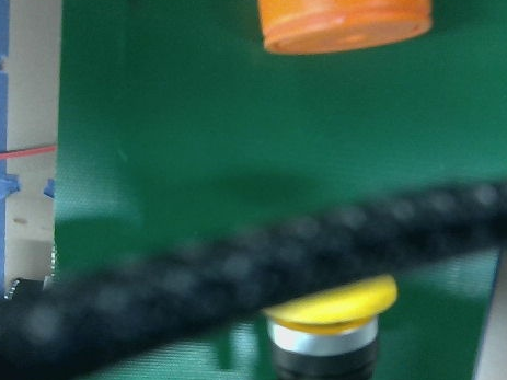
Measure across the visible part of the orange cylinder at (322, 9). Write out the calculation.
Actual size ≈ 4.7 cm
Endpoints: (260, 9), (430, 9)
Size in the image = 430 − 260 = 170 px
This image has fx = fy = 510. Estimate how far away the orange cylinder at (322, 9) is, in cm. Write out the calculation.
Distance from the camera = focal length × actual size ÷ size in the image = 510 × 4.7 ÷ 170 = 14.1 cm
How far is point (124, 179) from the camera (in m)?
0.16
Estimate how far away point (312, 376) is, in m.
0.14
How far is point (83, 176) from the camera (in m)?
0.16
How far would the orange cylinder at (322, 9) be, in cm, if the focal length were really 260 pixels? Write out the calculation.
Distance from the camera = focal length × actual size ÷ size in the image = 260 × 4.7 ÷ 170 = 7.2 cm
